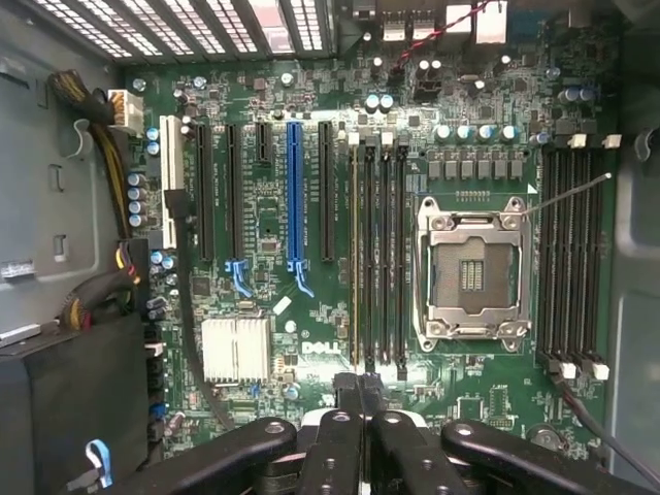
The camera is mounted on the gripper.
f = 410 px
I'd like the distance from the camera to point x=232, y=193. Approximately 26.8 cm
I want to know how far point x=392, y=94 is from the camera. Approximately 26.4 cm
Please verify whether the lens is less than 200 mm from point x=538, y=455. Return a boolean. True
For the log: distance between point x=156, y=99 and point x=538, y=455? Approximately 28.7 cm
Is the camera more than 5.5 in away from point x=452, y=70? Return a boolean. True
